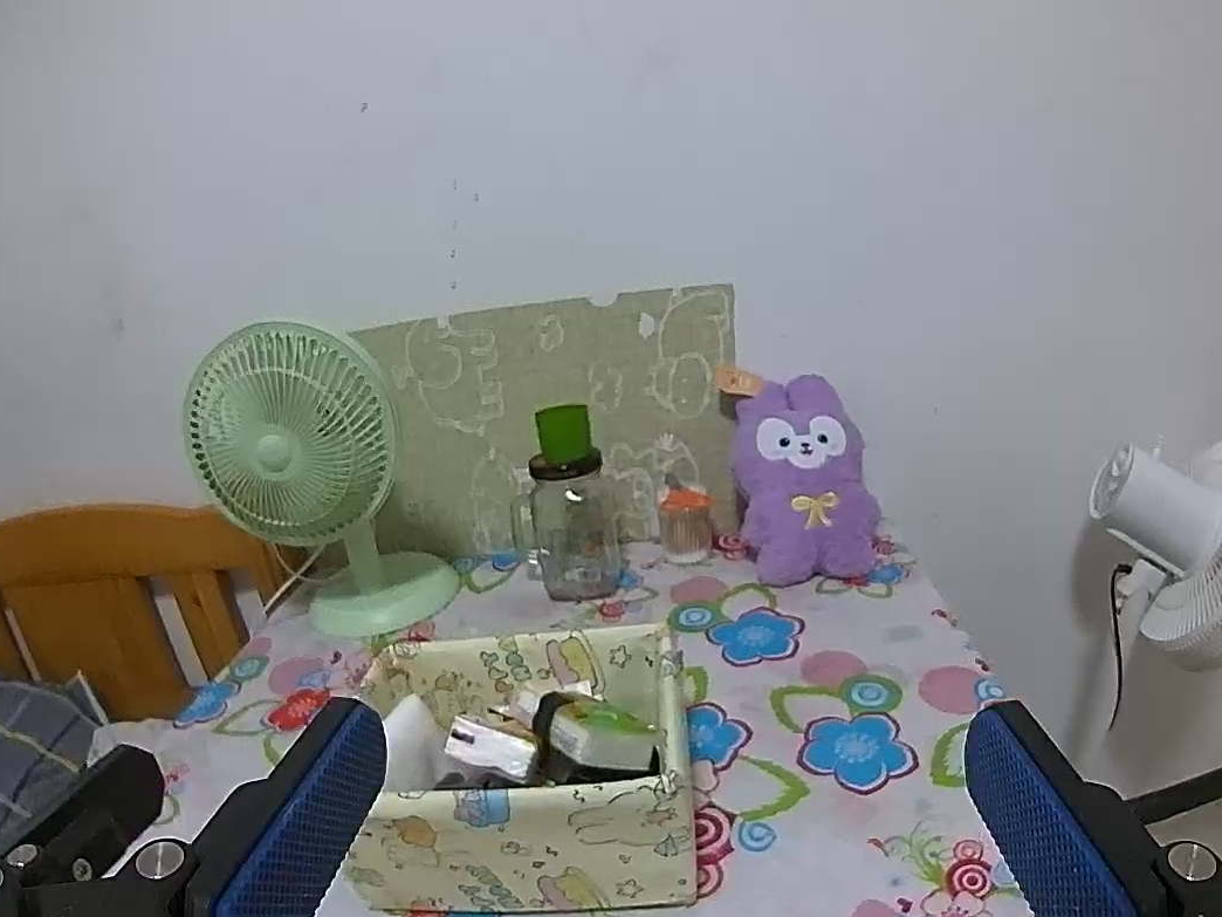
To back away from the purple plush toy, should the gripper move toward the right or left side of the image?
Left.
To bring the purple plush toy to the middle of the view, should the image content be dragged left or right?
Left.
